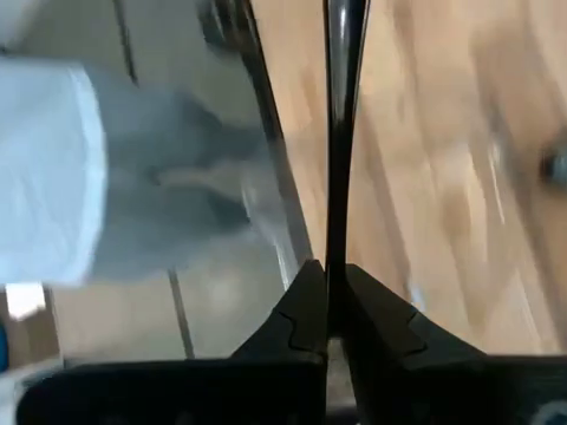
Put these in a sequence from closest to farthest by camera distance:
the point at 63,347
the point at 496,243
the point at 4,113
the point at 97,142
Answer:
the point at 496,243
the point at 4,113
the point at 97,142
the point at 63,347

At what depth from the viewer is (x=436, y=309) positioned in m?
0.289

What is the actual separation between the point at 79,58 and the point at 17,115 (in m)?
2.342

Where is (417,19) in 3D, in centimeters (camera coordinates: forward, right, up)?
(28.9, 10.4, 14.9)

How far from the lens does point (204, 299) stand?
1703 millimetres

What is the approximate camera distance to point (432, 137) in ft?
0.939

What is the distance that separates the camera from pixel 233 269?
5.186 feet

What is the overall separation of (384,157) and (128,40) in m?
2.177

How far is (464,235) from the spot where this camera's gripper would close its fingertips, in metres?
0.203

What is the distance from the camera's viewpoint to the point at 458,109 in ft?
0.894

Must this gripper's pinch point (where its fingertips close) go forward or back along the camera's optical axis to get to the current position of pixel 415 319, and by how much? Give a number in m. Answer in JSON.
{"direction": "back", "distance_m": 0.038}

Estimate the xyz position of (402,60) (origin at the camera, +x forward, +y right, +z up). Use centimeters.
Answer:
(29.9, 9.5, 12.1)

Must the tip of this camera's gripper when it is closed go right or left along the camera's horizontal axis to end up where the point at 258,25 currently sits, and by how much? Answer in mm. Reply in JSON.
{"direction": "left", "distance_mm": 42}

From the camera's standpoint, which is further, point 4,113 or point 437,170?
point 4,113

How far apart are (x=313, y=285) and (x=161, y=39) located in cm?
208.0

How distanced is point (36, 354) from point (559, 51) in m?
3.241

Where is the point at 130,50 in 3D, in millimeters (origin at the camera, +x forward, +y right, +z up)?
(2071, -810, 863)

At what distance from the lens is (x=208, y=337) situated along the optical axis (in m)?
1.703

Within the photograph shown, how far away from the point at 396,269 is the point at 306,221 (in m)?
0.100

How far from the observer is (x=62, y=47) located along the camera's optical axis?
8.571 ft

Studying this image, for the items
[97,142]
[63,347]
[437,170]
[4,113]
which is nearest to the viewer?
[437,170]

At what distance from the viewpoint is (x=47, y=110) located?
0.513 m

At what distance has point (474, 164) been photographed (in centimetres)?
26.7

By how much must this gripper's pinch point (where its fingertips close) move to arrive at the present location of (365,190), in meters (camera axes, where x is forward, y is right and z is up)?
(0.217, 0.054, 0.037)

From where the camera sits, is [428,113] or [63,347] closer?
[428,113]

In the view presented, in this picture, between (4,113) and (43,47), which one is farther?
(43,47)

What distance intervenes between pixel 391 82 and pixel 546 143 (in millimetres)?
123
